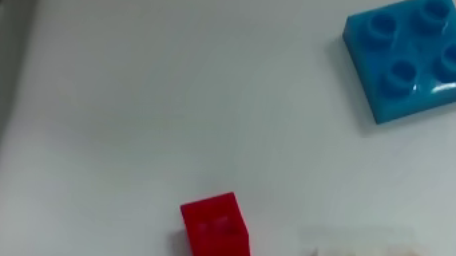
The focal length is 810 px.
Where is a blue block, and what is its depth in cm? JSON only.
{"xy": [411, 50], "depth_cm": 23.5}
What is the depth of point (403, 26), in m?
0.237
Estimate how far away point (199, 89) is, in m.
0.241
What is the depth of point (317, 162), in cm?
23.4
